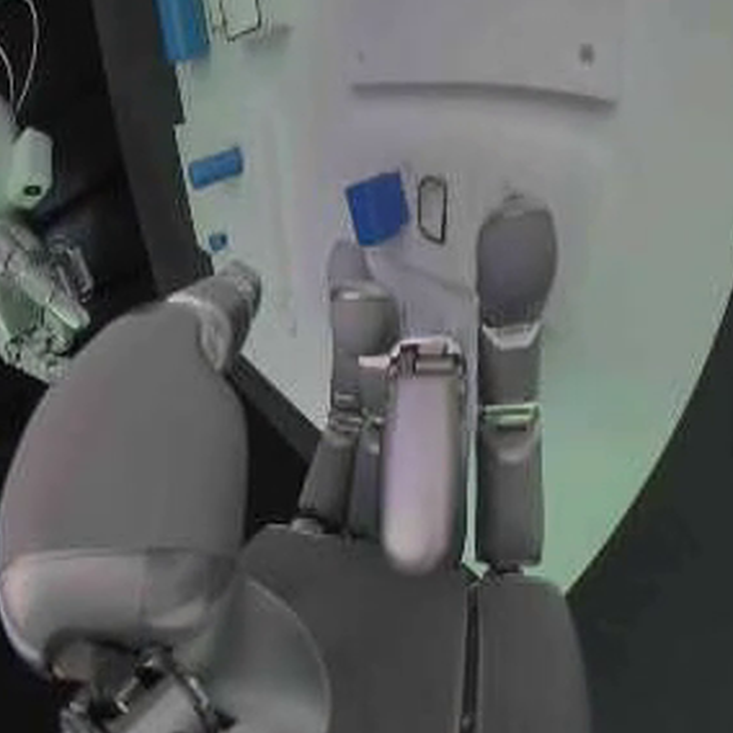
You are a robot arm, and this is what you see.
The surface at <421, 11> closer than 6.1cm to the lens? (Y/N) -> N
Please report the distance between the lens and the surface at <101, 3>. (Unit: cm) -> 30.5
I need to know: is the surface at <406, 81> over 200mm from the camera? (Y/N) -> N
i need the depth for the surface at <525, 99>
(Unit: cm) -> 10.5
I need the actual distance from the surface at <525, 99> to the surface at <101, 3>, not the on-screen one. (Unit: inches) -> 23.7
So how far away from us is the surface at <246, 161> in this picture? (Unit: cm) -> 22.0
